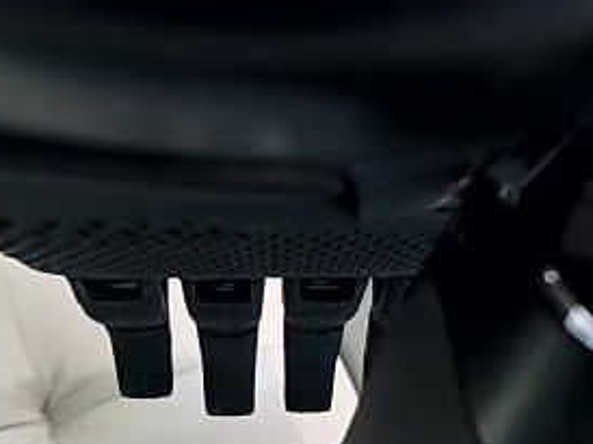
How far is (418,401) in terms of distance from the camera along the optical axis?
6.3 centimetres

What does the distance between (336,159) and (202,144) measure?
0.040 ft

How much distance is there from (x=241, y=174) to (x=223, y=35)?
0.048 ft

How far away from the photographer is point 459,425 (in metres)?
0.058

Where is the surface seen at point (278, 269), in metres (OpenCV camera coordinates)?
(-0.003, 0.007, 0.095)

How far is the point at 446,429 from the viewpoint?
5.9cm

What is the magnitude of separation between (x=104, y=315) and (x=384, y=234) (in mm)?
80

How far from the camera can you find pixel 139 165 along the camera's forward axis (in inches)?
2.51

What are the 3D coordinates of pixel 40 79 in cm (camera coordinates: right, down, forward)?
(-2.1, -1.1, 5.6)

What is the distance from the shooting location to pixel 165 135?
60 mm

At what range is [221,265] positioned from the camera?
3.66 inches

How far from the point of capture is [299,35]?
52 mm

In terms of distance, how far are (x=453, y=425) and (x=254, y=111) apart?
3.3cm

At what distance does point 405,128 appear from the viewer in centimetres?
5.8

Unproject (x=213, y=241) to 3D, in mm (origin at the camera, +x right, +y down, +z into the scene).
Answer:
(-11, 3, 83)

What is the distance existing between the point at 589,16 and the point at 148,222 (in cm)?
4.7

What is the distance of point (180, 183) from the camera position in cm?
6.6

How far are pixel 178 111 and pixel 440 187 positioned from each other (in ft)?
0.089
